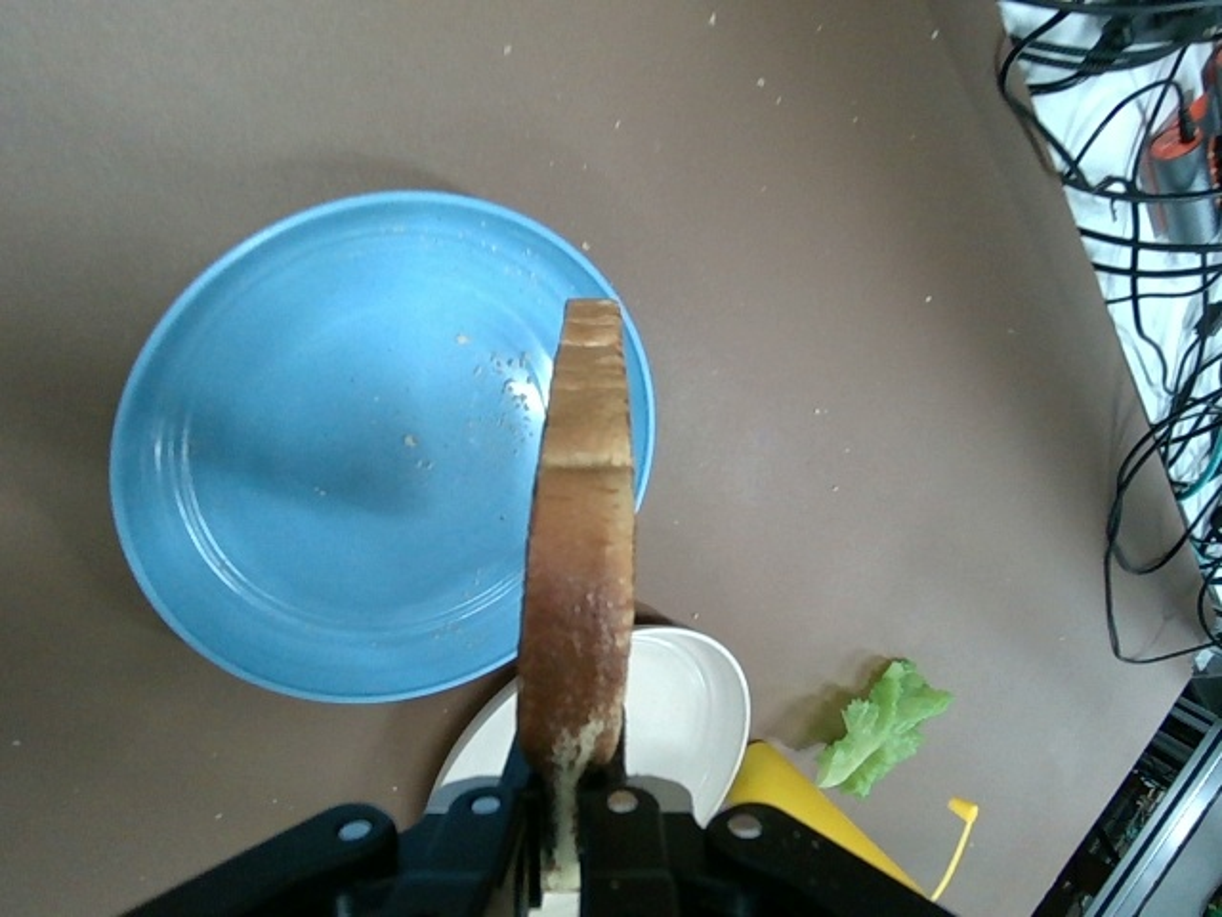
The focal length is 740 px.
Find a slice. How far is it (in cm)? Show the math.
Pixel: (575, 644)
Edge pixels: (526, 590), (632, 599)
Span in the image = √((632 − 526)² + (599 − 590)²) = 106 px
Real span ≈ 1.6 cm
Depth = focal length × real span ÷ span in the image = 740 × 1.6 ÷ 106 = 11.2 cm
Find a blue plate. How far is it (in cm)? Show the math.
Pixel: (329, 425)
Edge pixels: (271, 687), (415, 191)
Span in the image = √((415 − 271)² + (687 − 191)²) = 516 px
Real span ≈ 18.6 cm
Depth = focal length × real span ÷ span in the image = 740 × 18.6 ÷ 516 = 26.7 cm
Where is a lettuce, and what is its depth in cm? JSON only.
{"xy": [884, 736], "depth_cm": 55.0}
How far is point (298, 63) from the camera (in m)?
0.233
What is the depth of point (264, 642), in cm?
27.6
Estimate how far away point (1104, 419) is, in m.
0.608
